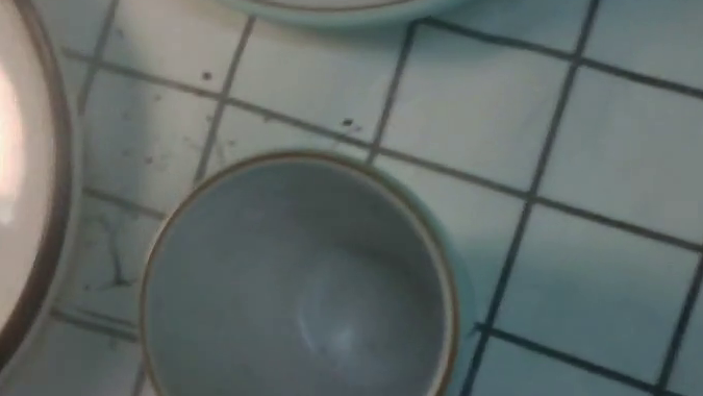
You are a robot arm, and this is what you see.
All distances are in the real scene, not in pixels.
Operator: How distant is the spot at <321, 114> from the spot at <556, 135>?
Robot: around 2.7 in
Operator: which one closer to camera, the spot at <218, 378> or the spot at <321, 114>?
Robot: the spot at <218, 378>
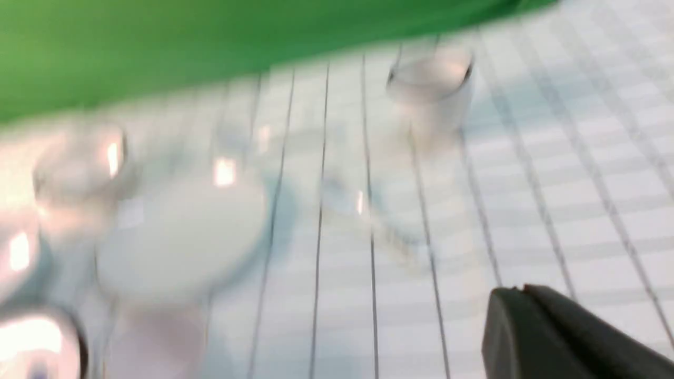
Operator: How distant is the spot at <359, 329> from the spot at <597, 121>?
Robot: around 11.6 in
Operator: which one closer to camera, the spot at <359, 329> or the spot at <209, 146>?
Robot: the spot at <359, 329>
